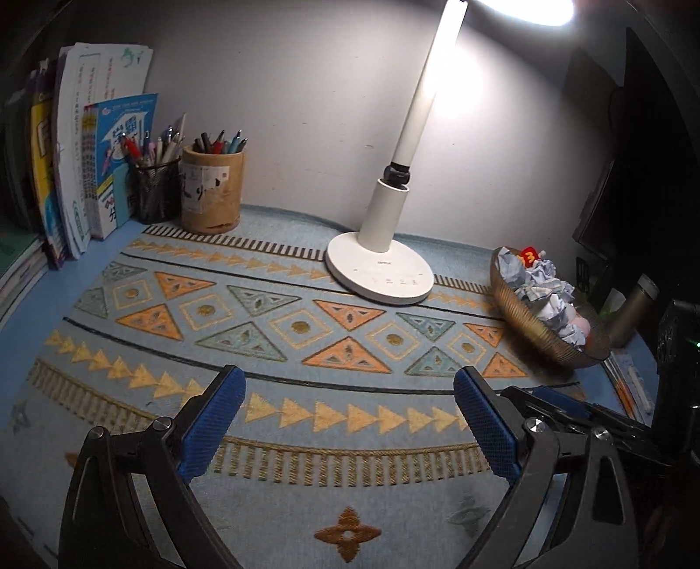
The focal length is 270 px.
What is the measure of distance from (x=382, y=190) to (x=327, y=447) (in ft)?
1.004

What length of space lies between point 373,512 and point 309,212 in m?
0.420

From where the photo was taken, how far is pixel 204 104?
0.304 meters

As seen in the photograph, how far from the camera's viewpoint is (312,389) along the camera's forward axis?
21.5 cm

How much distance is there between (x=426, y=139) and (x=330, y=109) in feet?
0.508

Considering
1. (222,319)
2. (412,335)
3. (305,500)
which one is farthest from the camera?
(412,335)

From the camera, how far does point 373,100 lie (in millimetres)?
324

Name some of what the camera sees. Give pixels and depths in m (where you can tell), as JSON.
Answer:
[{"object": "metal bottle", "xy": [635, 307]}, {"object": "white desk lamp", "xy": [381, 267], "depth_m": 0.361}, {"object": "wooden pen holder", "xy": [212, 188], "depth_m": 0.309}, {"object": "patterned mat", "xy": [306, 333], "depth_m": 0.263}, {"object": "black mesh pen cup", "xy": [153, 188]}]

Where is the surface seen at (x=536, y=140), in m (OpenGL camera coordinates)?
(0.344, 0.275, -0.340)

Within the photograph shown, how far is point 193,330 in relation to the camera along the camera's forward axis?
8.84 inches

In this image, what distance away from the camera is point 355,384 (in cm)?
23.0

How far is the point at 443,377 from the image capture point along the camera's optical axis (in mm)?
258

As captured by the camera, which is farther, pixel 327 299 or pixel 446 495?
pixel 327 299

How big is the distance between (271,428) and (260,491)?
51 millimetres

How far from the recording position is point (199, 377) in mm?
191

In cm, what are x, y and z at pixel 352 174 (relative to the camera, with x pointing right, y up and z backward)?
(0.9, 18.7, -39.8)

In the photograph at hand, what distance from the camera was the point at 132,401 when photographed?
0.493 feet

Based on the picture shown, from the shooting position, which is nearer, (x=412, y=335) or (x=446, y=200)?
(x=412, y=335)
